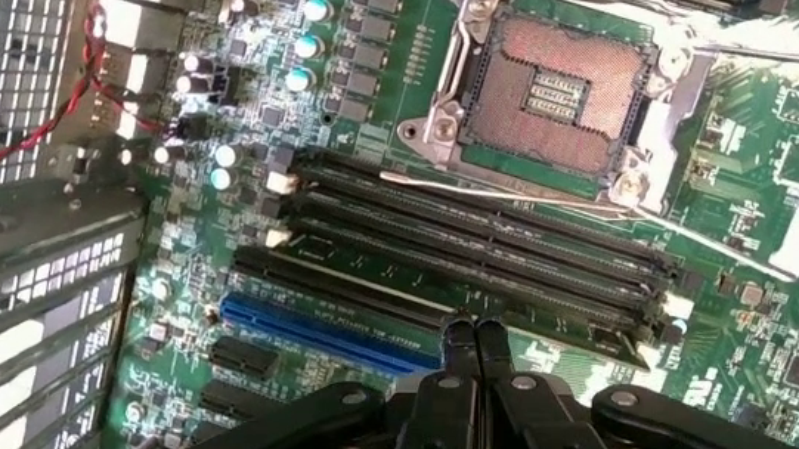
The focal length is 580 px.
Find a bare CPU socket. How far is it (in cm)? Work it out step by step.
Position in the image: (557, 87)
Opposite edges: (479, 74), (636, 115)
Apparent size = sqrt((636 - 479)^2 + (115 - 74)^2) = 162 px
Physical size: about 5.8 cm
Depth = focal length * physical size / apparent size = 580 * 5.8 / 162 = 20.8 cm
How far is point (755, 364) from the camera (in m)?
0.218
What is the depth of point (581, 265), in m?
0.215
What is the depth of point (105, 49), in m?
0.212
